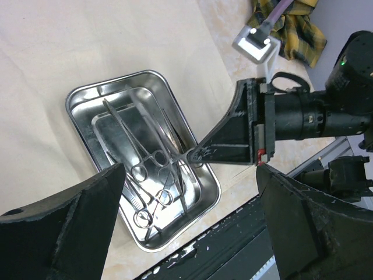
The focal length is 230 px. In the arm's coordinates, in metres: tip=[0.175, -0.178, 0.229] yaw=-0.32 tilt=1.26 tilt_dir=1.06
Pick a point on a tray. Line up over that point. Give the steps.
Tray: at (82, 107)
Where the gripper would land: (116, 197)
Gap right in the picture: about -0.066 m
Gap up in the picture: about 0.125 m
Picture right, in the arm's axes = (cos(yaw), sin(yaw)) = (cos(-0.32), sin(-0.32)) = (0.949, -0.315)
Picture up, in the arm's axes = (-sin(yaw), cos(yaw)) = (0.315, 0.949)
Move = gap right * picture right + gap up * picture up = -0.066 * (0.949, -0.315) + 0.125 * (0.315, 0.949) = (-0.023, 0.139) m
New position = tip + move = (0.175, -0.178) + (-0.023, 0.139) = (0.152, -0.039) m
Length of the move = sqrt((-0.023)^2 + 0.139^2) = 0.141 m
Lined up already (within 0.02 m)? 0.141 >= 0.02, so no
